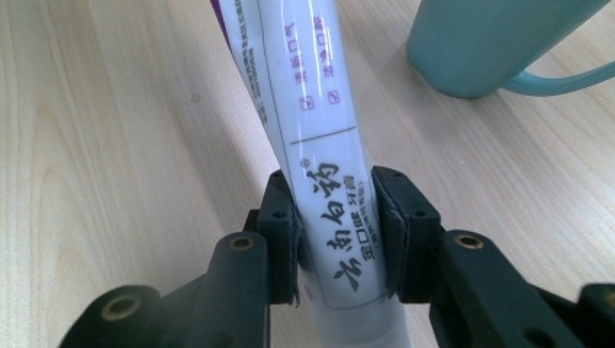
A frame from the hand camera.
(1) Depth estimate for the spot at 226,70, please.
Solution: 19.7cm
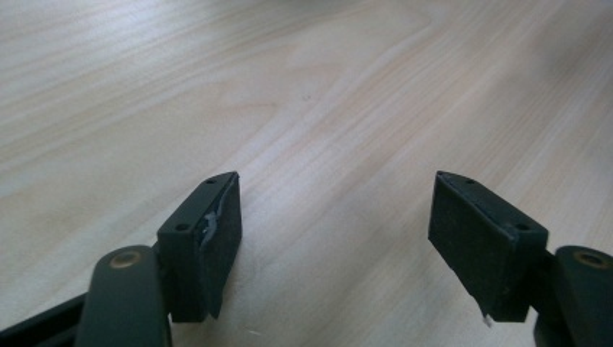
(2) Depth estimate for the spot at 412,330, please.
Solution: 10.6cm
